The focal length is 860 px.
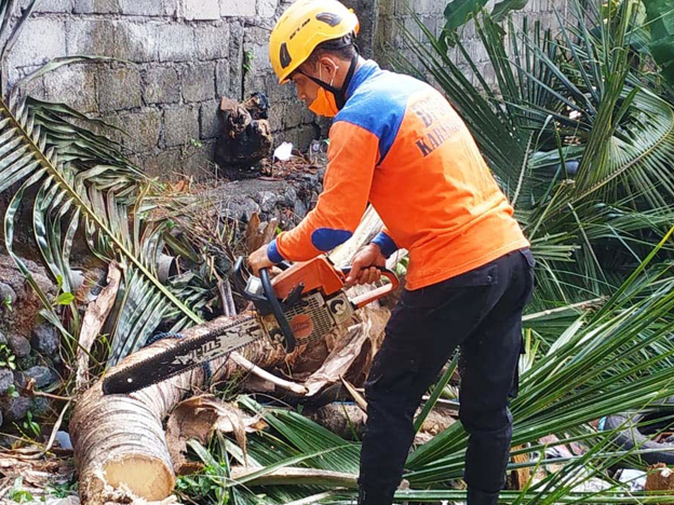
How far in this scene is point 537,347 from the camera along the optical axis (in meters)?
3.66

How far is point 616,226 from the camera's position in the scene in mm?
4481

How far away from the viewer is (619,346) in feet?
10.4

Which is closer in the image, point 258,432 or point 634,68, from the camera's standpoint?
point 258,432

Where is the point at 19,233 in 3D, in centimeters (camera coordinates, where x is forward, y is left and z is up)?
(367, 136, 8)

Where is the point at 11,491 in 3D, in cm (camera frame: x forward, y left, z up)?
(275, 105, -77)

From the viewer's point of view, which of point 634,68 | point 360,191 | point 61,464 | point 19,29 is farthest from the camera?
point 634,68

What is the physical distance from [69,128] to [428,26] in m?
4.28

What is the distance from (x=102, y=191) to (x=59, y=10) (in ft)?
2.76

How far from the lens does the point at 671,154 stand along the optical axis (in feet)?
15.6

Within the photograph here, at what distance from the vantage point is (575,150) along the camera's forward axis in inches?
193

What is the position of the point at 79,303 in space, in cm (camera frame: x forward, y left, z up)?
(353, 107, -21)

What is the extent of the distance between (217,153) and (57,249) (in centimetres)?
183

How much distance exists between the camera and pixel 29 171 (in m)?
3.50

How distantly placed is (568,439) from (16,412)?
202cm

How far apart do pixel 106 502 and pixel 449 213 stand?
1314mm

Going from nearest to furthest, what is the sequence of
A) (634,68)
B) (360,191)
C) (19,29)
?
1. (360,191)
2. (19,29)
3. (634,68)

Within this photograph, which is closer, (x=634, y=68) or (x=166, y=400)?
(x=166, y=400)

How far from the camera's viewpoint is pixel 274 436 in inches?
134

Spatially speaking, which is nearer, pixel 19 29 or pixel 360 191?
pixel 360 191

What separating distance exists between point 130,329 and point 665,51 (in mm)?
3423

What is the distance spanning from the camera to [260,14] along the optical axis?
539 centimetres

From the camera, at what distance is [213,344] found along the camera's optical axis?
3015 millimetres
